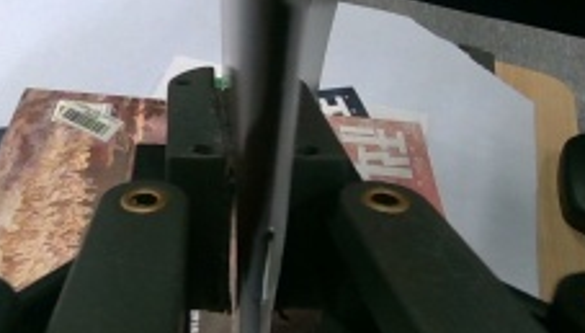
- camera to the magazine located at (269, 9) distance pls
Tell me briefly.
- Maybe 6.1cm.
- How do the point at (114, 27) and the point at (253, 218) compare, which is closer to the camera? Tell me briefly.
- The point at (253, 218) is nearer.
- Tell me the distance between the camera and the point at (269, 161). Tell me briefly.
- The point at (269, 161) sits about 7.2cm away.
- Estimate the distance between the camera and the point at (472, 169). Tell me briefly.
- Roughly 40.4cm from the viewpoint.
- From where this photo was taken, how far away is the point at (447, 27)? Tell me briefly.
- It's roughly 170.1cm from the lens.
- Judging from the image, how far is the point at (472, 169) from the magazine located at (269, 9)? Tell me briefly.
- 36.4cm
- Estimate how far from the lens the point at (1, 63) is. Tell me briefly.
- Somewhere near 39.6cm.
- Let me know the depth of the point at (454, 215). Tell me briefly.
- Maybe 37.5cm.
